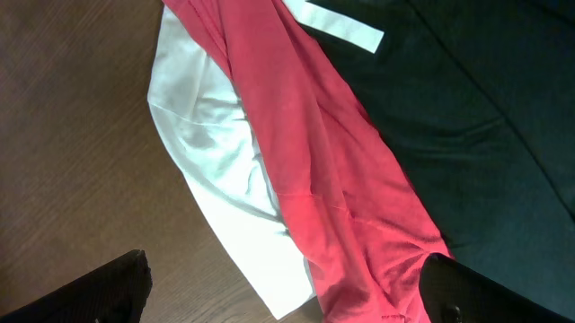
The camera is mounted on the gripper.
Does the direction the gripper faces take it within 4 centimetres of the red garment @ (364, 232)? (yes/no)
no
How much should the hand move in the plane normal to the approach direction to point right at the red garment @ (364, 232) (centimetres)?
6.1 centimetres to the right, then 7.4 centimetres down
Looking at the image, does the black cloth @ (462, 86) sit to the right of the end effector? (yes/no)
yes
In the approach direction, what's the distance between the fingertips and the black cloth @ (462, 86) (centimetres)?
13.0 centimetres
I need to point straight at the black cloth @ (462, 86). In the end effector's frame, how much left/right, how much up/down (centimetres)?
12.1 centimetres to the right, then 3.5 centimetres up
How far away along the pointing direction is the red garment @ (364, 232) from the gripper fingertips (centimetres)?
11.1 centimetres
